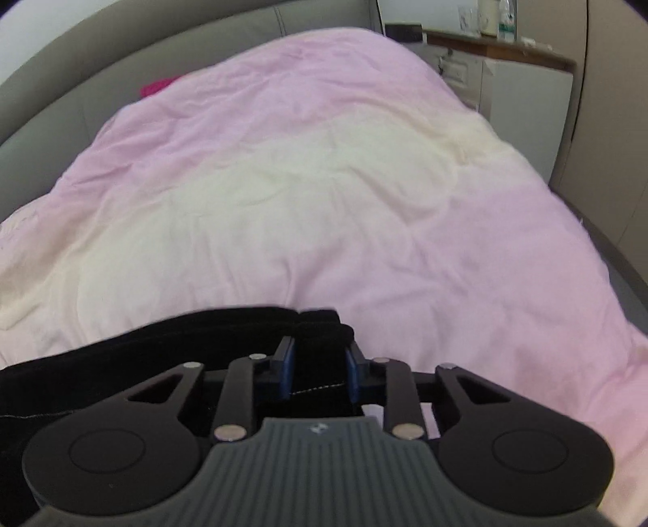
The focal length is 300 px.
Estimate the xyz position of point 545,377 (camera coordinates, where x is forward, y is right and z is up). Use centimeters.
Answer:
(14.2, 13.6, -6.4)

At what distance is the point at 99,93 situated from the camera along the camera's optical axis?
54.6 centimetres

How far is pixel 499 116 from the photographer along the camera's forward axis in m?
0.766

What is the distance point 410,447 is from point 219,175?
33.9cm

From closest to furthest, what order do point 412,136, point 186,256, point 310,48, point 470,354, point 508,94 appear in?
point 470,354 → point 186,256 → point 412,136 → point 310,48 → point 508,94

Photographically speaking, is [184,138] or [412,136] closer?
[412,136]

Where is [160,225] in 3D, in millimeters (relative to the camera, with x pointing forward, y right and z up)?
(293, -176, 50)

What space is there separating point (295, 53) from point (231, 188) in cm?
38.2

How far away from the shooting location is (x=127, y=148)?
359 millimetres

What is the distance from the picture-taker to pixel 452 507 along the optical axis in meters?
0.035

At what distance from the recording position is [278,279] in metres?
0.223

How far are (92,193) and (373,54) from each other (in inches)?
20.16

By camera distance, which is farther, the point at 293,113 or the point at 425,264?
the point at 293,113

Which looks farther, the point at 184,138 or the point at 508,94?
the point at 508,94

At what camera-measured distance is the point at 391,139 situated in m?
0.313

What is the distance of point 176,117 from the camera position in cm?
39.3

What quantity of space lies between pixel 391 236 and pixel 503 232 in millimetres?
94

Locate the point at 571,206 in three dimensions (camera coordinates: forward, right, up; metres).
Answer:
(1.078, 1.196, 0.317)

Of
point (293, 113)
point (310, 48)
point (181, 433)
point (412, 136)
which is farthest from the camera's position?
point (310, 48)

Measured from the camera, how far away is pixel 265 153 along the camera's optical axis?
337 mm

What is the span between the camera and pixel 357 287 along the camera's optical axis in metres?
0.223

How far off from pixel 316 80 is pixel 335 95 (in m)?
0.072

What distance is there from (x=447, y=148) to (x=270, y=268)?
0.234 meters
